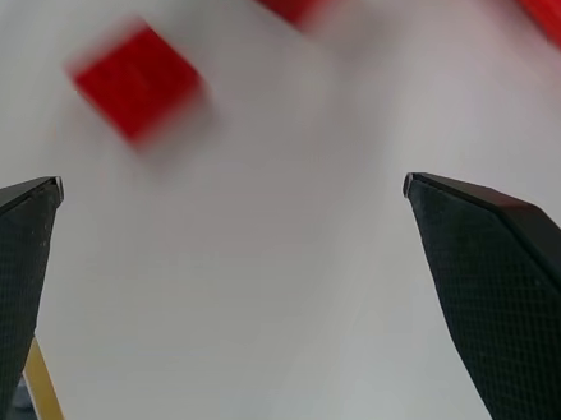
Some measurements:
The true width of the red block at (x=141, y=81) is 30 mm.
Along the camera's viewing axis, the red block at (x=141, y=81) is 159 mm out.
